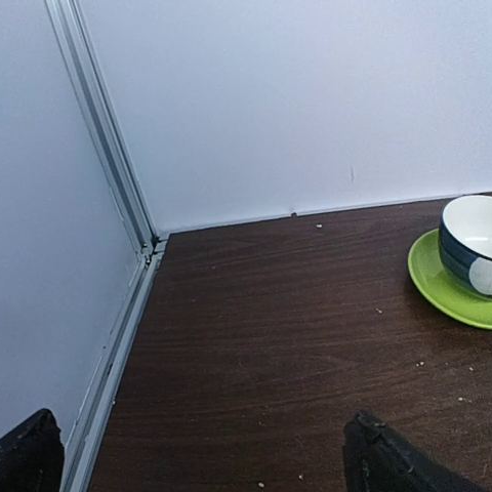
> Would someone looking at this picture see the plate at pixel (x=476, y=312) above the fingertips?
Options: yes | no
yes
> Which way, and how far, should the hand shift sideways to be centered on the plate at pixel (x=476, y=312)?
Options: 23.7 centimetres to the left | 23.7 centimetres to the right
23.7 centimetres to the right
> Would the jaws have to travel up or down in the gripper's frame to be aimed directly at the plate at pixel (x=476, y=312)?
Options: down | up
down
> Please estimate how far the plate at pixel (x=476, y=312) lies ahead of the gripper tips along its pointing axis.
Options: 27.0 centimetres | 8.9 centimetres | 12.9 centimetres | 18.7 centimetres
12.9 centimetres
